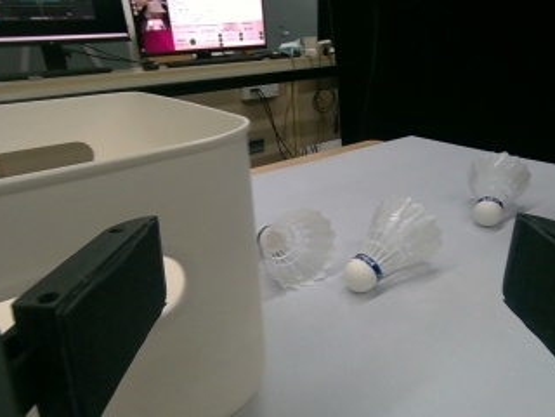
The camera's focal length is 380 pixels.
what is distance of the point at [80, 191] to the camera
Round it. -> 12 centimeters
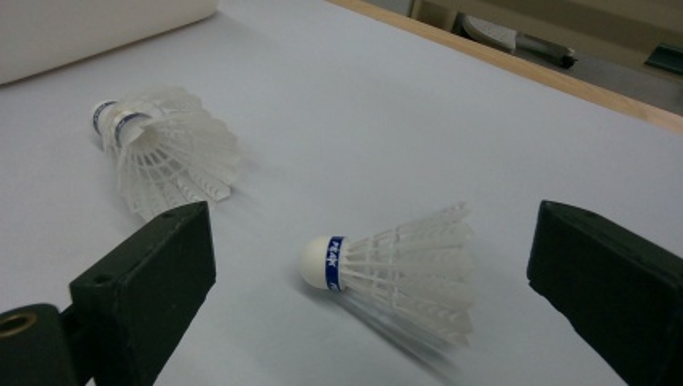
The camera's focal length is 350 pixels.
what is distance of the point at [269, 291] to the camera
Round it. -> 17 centimeters
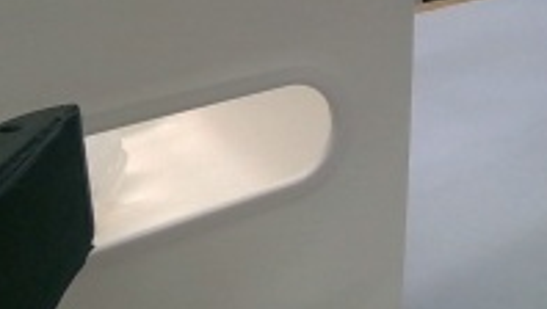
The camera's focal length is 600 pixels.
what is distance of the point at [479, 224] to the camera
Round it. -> 28 centimeters
